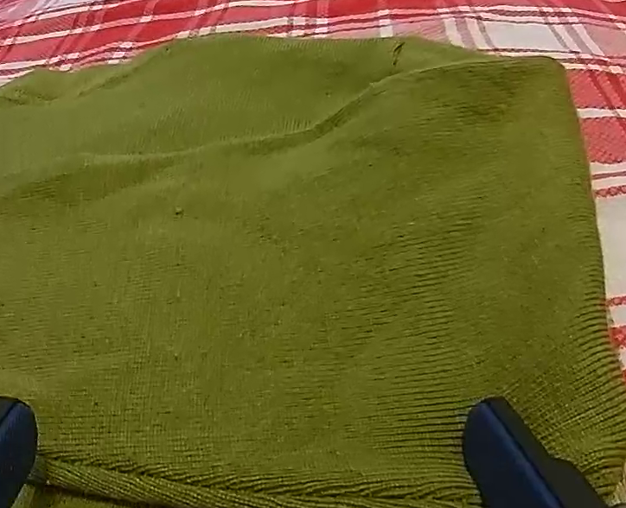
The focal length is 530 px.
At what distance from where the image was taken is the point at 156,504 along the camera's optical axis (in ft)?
0.347

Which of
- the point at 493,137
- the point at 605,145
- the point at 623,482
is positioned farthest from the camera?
the point at 605,145

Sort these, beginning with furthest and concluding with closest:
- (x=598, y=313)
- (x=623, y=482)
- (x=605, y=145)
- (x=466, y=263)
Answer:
(x=605, y=145) > (x=466, y=263) > (x=598, y=313) > (x=623, y=482)

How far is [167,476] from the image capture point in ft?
0.352

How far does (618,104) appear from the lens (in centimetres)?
22.0

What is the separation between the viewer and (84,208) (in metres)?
0.172

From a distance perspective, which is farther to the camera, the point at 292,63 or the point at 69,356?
the point at 292,63

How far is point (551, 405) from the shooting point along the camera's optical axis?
0.111 m

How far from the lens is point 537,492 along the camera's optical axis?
79 mm

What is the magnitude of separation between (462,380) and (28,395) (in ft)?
0.359

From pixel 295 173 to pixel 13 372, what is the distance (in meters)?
0.105

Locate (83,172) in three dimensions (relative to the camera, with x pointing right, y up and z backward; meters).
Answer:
(-0.083, 0.030, -0.180)

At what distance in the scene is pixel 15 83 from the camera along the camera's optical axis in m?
0.268

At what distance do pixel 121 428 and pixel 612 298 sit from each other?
0.142 metres

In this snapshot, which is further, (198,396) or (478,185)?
(478,185)

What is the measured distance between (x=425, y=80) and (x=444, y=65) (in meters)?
0.013

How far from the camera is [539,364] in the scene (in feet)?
0.386

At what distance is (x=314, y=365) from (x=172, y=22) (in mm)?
284

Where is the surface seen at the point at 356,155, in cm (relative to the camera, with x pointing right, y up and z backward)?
(1.4, 3.1, -16.7)

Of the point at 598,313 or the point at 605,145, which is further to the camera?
the point at 605,145

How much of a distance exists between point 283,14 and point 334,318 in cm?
24.6

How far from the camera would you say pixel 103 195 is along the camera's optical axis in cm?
17.5

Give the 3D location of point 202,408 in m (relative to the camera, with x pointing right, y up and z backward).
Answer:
(-0.025, -0.036, -0.118)
